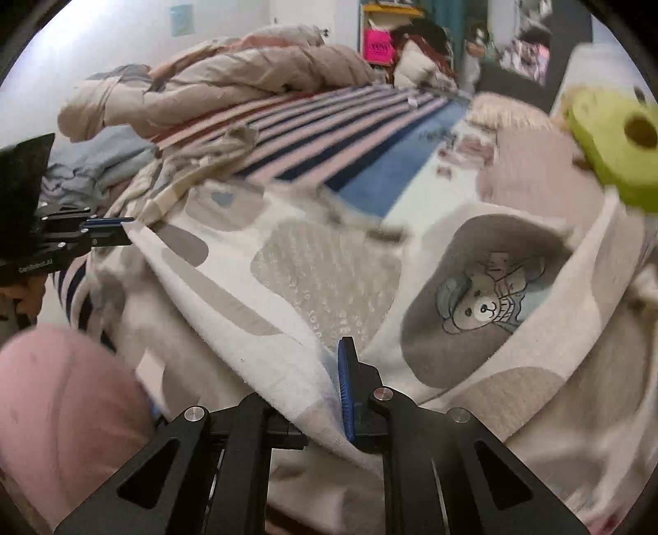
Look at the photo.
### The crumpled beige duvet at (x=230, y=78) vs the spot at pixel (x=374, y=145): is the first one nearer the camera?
No

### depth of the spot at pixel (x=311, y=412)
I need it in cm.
7.3 centimeters

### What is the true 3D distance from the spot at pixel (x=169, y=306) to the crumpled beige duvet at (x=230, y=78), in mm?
812 millimeters

